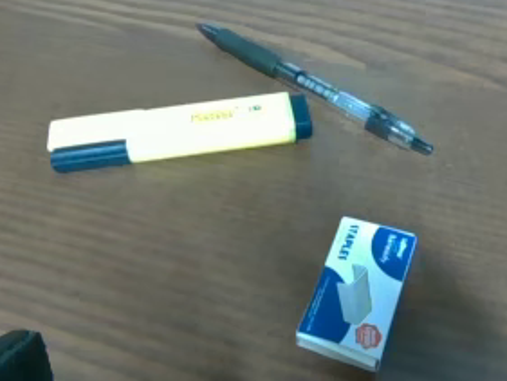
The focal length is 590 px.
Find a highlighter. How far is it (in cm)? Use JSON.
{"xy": [251, 121], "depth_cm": 26.7}
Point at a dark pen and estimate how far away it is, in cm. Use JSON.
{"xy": [379, 121], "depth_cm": 27.9}
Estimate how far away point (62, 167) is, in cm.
25.6
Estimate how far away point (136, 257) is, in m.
0.24
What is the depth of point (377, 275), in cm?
21.6
